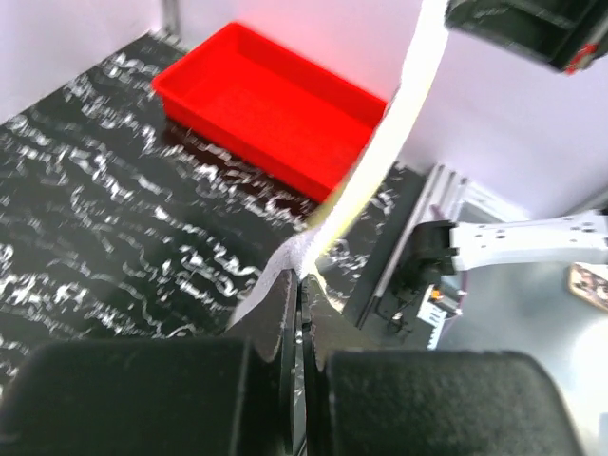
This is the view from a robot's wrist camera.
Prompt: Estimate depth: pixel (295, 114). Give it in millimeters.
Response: 834 millimeters

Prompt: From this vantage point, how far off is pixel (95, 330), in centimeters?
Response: 53.6 centimeters

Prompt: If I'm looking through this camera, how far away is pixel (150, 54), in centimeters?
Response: 83.7 centimeters

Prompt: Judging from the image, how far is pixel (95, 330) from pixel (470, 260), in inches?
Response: 22.1 inches

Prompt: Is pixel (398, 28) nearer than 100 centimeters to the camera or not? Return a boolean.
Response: true

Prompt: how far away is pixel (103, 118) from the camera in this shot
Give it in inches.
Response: 28.4 inches

